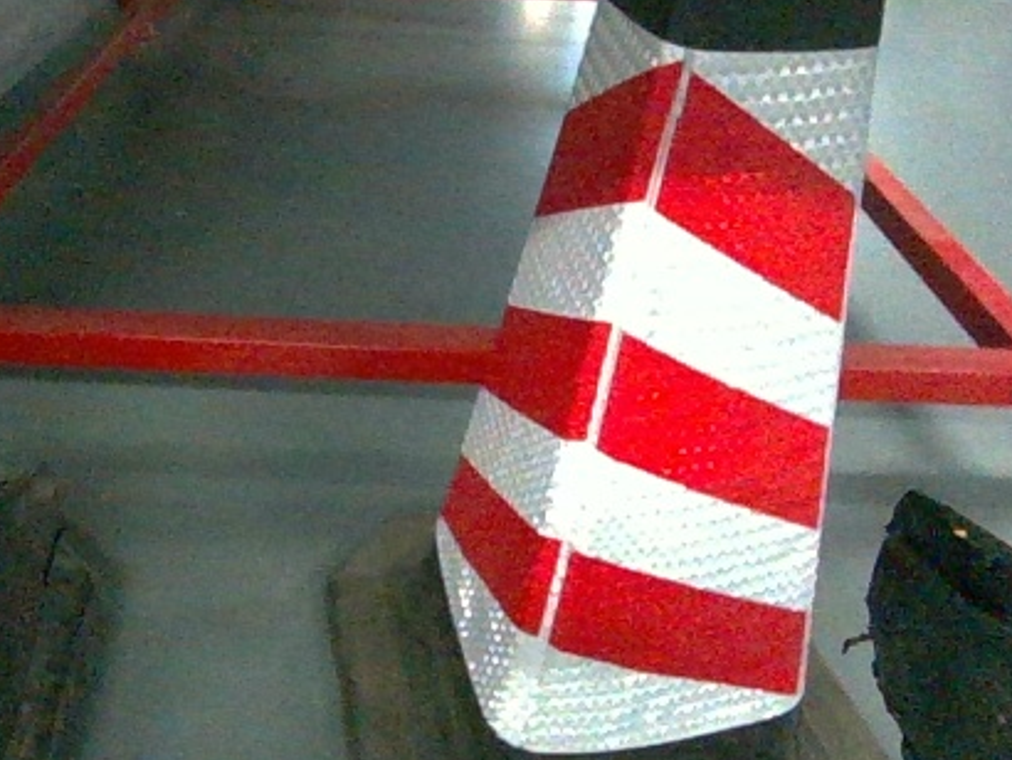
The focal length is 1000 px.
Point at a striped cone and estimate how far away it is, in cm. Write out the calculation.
Location: (633, 521)
Endpoints: (541, 201), (850, 237)
Size in pixels = √((850 − 541)² + (237 − 201)²) = 311 px
Physical size ≈ 15.7 cm
Distance = focal length × physical size / size in pixels = 1000 × 15.7 / 311 = 50.5 cm
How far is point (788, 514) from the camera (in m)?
0.551
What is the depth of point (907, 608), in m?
0.095
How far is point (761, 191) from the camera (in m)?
0.461
